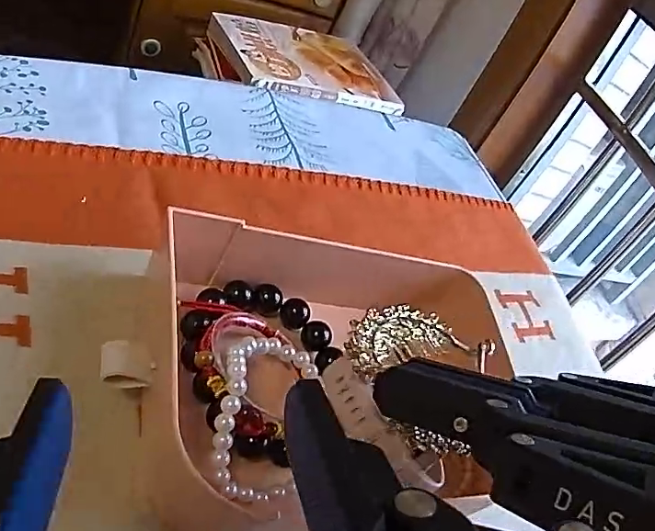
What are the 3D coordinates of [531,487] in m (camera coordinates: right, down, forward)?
(0.050, 0.050, 0.119)

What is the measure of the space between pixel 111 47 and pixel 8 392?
3.412 ft

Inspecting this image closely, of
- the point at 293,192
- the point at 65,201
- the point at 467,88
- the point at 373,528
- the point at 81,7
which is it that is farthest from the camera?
the point at 81,7

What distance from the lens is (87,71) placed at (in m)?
0.35

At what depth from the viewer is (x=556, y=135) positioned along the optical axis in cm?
88.2

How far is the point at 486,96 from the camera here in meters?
0.85

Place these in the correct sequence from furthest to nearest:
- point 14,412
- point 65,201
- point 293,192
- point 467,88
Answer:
point 467,88, point 293,192, point 65,201, point 14,412

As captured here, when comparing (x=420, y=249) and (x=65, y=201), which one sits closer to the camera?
(x=65, y=201)

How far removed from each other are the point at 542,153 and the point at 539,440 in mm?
867

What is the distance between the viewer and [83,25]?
1.03m

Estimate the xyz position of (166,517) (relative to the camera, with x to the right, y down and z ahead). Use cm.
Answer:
(-5.7, 9.7, 19.5)

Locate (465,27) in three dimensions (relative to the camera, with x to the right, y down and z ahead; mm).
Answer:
(251, -388, 876)

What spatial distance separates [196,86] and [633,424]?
35.4cm

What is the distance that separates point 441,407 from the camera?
179 mm

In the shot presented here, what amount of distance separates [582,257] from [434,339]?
149.9 centimetres

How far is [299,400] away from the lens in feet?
0.37

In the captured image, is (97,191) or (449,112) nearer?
(97,191)

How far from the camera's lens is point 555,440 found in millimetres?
144

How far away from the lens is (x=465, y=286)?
12.25 inches

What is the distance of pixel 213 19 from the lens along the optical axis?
0.71 meters

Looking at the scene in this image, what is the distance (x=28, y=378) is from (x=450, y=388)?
0.16 m

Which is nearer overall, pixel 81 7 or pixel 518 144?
pixel 518 144

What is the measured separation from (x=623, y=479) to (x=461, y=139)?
1.500 ft
